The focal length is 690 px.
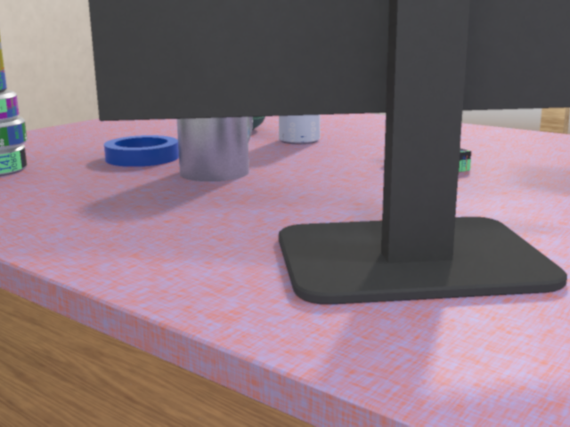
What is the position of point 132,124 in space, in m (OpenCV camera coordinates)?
(-0.280, -0.163, 1.271)

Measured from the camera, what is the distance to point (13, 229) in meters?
0.699

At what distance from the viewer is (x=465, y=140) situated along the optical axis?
1106mm

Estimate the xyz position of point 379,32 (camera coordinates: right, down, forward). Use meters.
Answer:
(0.074, -0.142, 0.543)

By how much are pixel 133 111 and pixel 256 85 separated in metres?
0.098

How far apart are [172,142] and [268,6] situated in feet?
1.603

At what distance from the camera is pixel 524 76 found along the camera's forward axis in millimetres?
567

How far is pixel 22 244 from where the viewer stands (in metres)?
0.658

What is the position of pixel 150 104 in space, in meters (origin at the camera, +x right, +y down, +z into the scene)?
(-0.105, -0.085, 0.541)

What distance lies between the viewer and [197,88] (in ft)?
1.775

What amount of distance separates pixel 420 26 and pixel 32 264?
0.382 meters

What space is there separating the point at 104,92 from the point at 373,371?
29.2cm

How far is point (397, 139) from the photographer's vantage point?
54.3cm

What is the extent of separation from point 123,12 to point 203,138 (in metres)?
0.344

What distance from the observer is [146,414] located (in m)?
1.828

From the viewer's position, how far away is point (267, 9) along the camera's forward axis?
1.736 ft

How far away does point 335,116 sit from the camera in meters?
1.340

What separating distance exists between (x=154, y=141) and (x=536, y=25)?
0.622 metres
